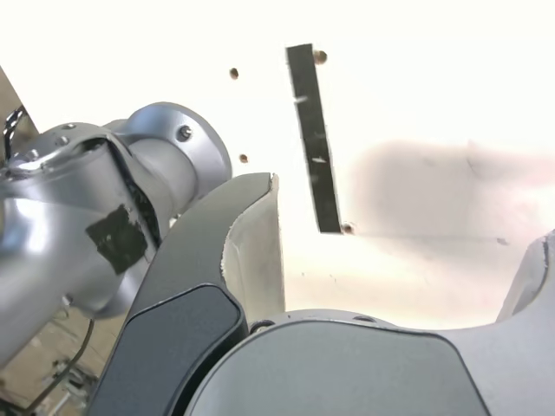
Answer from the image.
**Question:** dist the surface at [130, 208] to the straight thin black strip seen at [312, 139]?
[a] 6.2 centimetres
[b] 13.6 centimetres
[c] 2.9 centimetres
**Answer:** b

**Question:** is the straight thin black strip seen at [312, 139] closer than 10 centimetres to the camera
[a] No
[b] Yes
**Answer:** a

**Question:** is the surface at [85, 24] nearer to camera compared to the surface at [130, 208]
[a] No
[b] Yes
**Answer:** a

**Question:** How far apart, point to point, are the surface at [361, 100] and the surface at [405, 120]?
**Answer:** 3.1 centimetres

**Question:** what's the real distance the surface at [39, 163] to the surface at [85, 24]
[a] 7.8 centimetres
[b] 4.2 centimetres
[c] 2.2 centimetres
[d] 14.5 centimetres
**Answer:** d

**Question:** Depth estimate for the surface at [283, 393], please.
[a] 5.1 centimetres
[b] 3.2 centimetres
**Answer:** a

